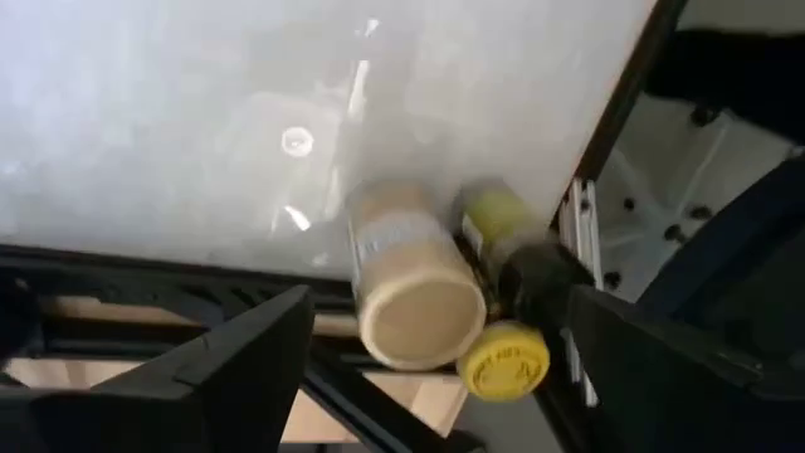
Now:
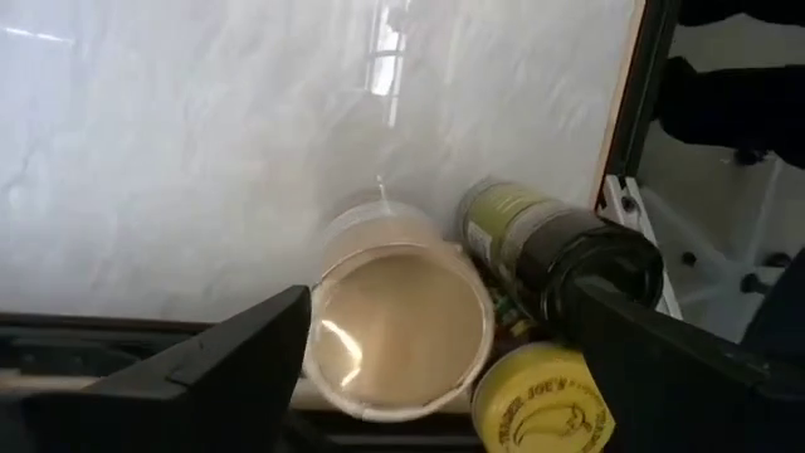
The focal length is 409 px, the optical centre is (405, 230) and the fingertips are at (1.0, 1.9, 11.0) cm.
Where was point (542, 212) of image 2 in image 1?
[523, 237]
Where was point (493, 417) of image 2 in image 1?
[471, 367]
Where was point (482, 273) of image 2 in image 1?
[471, 257]
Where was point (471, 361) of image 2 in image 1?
[464, 337]
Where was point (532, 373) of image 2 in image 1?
[500, 342]
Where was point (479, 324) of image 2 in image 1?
[474, 318]
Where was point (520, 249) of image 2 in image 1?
[506, 258]
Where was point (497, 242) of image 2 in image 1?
[488, 244]
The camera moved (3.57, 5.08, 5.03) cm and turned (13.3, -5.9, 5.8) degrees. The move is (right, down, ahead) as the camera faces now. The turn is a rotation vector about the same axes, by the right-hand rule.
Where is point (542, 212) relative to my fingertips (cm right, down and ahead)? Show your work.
In image 1: (523, 237)
Lens distortion: small
With the camera's turn undone = (523, 237) rotated by (-13.3, 5.9, -5.8) degrees = (580, 321)
Parallax in y = 321 - 212 = 109 px
Pixels from centre = 321 - 230 = 91 px
Depth = (focal length · move down - pixels from centre · move ahead) / parallax = (409 · 5.08 - 91 · 5.03) / 109 = (2077.72 - 457.73) / 109 = 1619.99 / 109 = 14.9 cm
Right of the camera = (x - centre x) · depth / focal length = (542 - 405) · 14.9 / 409 = 5.0 cm
Down from the camera = (y - centre y) · depth / focal length = (212 - 230) · 14.9 / 409 = -0.7 cm
From the fingertips = (right, down, depth) - fingertips = (5.0, -0.7, 14.9) - (1.0, 1.9, 11.0) = (4.0, -2.6, 3.9) cm
Would closing now pinch that exact spot? no
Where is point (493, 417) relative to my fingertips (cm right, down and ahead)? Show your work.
In image 1: (471, 367)
Lens distortion: small
With the camera's turn undone = (471, 367) rotated by (-13.3, 5.9, -5.8) degrees = (546, 478)
Parallax in y = 478 - 417 = 61 px
Pixels from centre = 478 - 230 = 248 px
Depth = (focal length · move down - pixels from centre · move ahead) / parallax = (409 · 5.08 - 248 · 5.03) / 61 = (2077.72 - 1247.44) / 61 = 830.28 / 61 = 13.6 cm
Right of the camera = (x - centre x) · depth / focal length = (493 - 405) · 13.6 / 409 = 2.9 cm
Down from the camera = (y - centre y) · depth / focal length = (417 - 230) · 13.6 / 409 = 6.2 cm
From the fingertips = (right, down, depth) - fingertips = (2.9, 6.2, 13.6) - (1.0, 1.9, 11.0) = (1.9, 4.3, 2.6) cm
Would closing now pinch that exact spot? no
